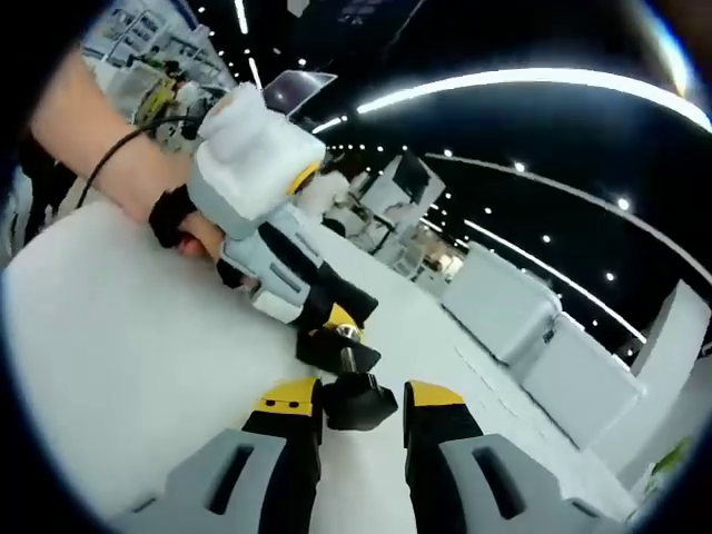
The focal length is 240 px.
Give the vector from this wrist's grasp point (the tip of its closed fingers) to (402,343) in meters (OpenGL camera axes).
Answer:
(0.039, -0.048, -0.185)

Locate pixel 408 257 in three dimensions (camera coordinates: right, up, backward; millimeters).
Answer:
(570, 145, -3083)

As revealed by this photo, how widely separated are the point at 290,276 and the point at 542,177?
3430mm

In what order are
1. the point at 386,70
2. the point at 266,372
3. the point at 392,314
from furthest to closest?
the point at 386,70
the point at 392,314
the point at 266,372

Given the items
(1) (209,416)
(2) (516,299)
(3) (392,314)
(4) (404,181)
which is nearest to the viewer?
(1) (209,416)

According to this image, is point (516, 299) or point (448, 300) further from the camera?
point (448, 300)

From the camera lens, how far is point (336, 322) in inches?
6.46

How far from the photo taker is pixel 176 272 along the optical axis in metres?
0.12

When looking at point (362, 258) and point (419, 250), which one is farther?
point (419, 250)

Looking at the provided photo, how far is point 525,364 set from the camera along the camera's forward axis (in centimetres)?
58.4

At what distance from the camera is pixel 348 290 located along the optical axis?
18.9 cm

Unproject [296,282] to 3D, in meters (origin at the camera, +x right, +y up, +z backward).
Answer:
(-0.047, -0.009, -0.156)

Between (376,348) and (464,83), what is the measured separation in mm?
2604

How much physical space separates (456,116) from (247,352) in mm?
3687

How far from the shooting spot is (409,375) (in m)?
0.24

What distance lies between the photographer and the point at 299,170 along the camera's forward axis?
4.75 inches

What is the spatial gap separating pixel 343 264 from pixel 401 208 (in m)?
1.84

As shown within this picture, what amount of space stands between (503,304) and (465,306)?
154 millimetres

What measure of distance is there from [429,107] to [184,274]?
12.610ft

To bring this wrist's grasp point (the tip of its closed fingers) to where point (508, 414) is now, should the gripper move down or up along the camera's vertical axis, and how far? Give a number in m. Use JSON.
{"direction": "down", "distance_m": 0.194}

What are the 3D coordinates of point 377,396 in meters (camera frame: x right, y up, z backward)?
(0.005, -0.058, -0.095)

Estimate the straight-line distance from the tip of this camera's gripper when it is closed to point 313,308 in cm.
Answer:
6.2

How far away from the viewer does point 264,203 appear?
11.6 centimetres

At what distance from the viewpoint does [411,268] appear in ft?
10.04

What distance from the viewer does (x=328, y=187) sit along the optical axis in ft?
5.41

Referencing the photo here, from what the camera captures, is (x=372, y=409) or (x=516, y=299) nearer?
(x=372, y=409)

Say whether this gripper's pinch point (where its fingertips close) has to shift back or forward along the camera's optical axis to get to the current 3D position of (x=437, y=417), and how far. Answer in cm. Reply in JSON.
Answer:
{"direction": "back", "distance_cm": 5.8}
